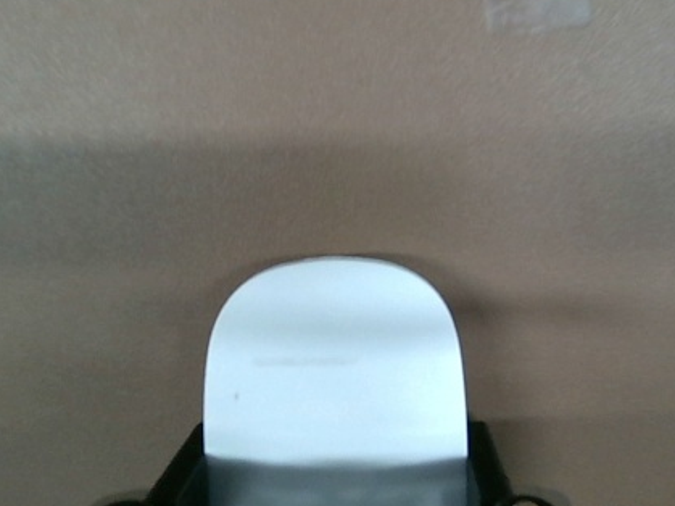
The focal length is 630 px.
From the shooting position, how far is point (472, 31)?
0.444 ft

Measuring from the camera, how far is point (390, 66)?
0.14 metres

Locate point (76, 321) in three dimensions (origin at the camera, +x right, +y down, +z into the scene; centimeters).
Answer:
(-6.3, 1.6, 15.8)

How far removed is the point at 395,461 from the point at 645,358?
0.07 m

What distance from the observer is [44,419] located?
16.4 cm

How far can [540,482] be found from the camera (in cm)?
15.5

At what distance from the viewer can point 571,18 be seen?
133 millimetres

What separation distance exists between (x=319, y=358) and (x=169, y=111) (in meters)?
0.07

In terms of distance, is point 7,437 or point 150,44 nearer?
point 150,44

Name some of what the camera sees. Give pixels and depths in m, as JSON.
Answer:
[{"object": "mouse", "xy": [337, 371], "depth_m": 0.147}]

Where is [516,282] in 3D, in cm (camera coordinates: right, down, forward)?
(4.2, 0.7, 14.6)

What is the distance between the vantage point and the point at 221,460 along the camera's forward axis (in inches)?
5.86

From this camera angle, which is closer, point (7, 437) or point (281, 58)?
point (281, 58)

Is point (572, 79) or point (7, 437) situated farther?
point (7, 437)

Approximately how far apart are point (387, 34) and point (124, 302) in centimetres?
8.9

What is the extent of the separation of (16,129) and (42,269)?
0.111ft

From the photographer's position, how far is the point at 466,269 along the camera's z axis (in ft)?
0.48

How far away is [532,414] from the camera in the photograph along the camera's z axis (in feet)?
0.50
